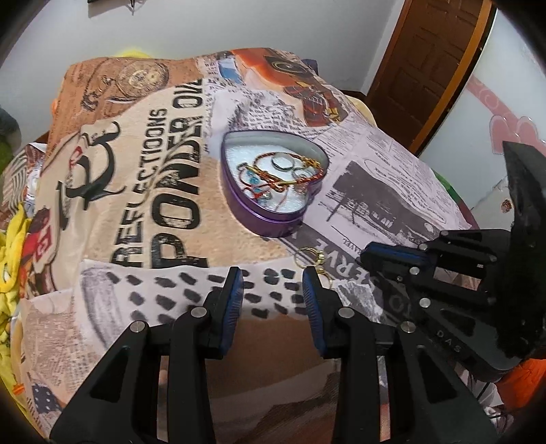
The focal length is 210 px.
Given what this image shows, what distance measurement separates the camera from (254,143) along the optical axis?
19.9 centimetres

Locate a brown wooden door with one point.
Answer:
[426,61]

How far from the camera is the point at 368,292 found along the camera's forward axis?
0.486ft

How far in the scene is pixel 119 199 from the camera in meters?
0.140

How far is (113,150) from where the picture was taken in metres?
0.161

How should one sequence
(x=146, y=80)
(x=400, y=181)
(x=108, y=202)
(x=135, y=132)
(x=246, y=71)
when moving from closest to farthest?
(x=108, y=202)
(x=135, y=132)
(x=400, y=181)
(x=146, y=80)
(x=246, y=71)

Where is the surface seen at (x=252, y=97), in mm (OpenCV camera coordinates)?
(-30, -173, 261)

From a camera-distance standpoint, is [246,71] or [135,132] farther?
[246,71]

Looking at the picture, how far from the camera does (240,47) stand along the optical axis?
3.307 ft

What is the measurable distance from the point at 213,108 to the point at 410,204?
0.887 feet

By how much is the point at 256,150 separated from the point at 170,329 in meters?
0.170

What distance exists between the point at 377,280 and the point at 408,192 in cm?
13.8

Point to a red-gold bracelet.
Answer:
(290,171)

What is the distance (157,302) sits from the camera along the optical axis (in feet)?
0.329

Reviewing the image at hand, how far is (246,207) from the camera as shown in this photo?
0.154 metres

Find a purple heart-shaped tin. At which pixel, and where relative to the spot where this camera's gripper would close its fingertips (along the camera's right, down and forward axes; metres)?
(273,222), offset (0.000, -0.033, 0.023)

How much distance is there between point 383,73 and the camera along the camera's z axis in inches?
57.55

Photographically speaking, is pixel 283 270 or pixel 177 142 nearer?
pixel 283 270

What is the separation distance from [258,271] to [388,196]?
0.167 metres

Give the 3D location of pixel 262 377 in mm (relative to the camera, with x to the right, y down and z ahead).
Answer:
(-6, 81, 86)
